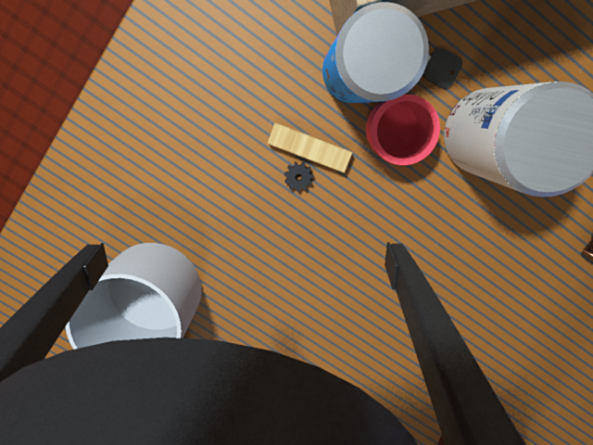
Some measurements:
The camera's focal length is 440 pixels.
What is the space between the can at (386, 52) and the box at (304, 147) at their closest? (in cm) about 3.7 cm
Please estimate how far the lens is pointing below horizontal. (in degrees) about 75°
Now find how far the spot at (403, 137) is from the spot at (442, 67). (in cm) about 6.6 cm
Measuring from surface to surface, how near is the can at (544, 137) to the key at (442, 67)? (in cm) about 1.5 cm
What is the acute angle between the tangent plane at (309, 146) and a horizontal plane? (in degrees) about 0°
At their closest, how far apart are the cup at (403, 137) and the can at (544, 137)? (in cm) about 1.7 cm
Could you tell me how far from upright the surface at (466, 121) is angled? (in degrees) about 0°
